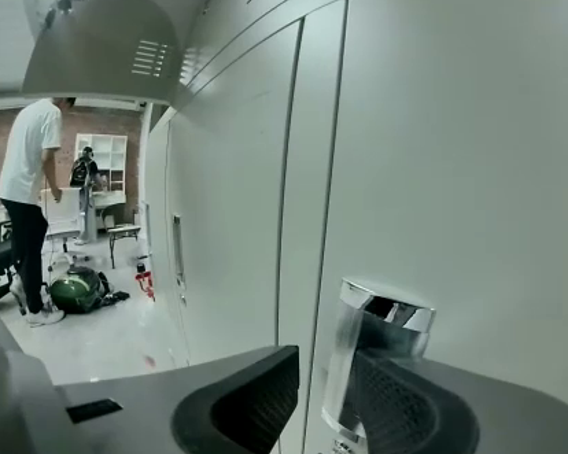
Prompt: Would you say the surface at x=136, y=235 is behind the surface at x=320, y=272, depth-wise, from the camera's view?
Response: Yep.

Prompt: Compute the depth of the surface at x=360, y=227 in camera coordinates. Answer in a sentence.
Response: The camera depth at the surface at x=360, y=227 is 8.8 centimetres.

Prompt: quick q: the surface at x=347, y=248 under 5 centimetres from the cam?
Response: Nope.

Prompt: Tell me the distance from the camera to the surface at x=320, y=150. Answer in a sentence.
Response: From the lens, the surface at x=320, y=150 is about 10.2 centimetres away.

Prompt: Answer this for the image: the surface at x=136, y=244 closer to the camera than the surface at x=143, y=298?
Response: Nope.

